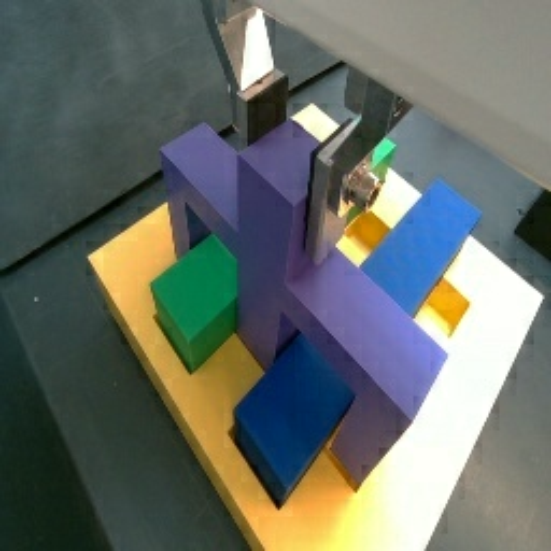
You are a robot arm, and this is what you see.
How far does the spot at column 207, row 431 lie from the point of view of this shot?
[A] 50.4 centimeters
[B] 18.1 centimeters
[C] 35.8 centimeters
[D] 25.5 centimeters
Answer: B
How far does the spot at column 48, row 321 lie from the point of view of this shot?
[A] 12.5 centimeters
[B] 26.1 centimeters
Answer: B
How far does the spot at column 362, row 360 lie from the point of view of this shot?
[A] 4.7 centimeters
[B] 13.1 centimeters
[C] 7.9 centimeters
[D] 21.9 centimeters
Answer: B
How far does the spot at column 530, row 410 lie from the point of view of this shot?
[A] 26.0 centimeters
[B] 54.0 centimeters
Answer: A
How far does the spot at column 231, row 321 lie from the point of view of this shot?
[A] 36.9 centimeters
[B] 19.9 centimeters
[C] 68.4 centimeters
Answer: B
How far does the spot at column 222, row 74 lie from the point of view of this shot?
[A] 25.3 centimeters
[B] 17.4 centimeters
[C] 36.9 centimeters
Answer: C
